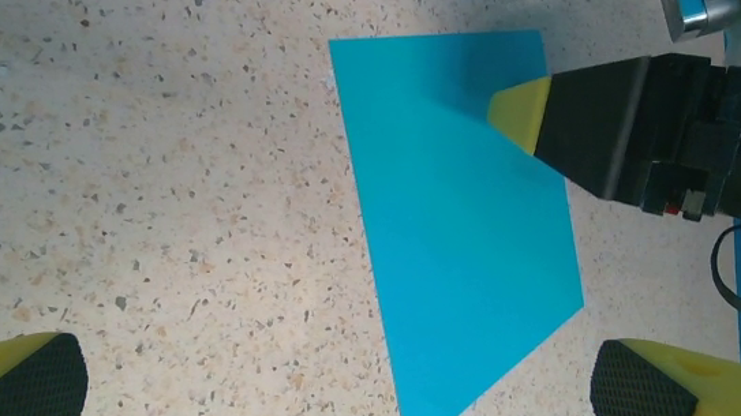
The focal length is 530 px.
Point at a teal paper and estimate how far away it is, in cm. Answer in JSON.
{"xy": [471, 244], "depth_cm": 28.2}
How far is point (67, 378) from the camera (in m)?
0.087
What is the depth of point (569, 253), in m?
0.354
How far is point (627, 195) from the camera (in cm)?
21.7
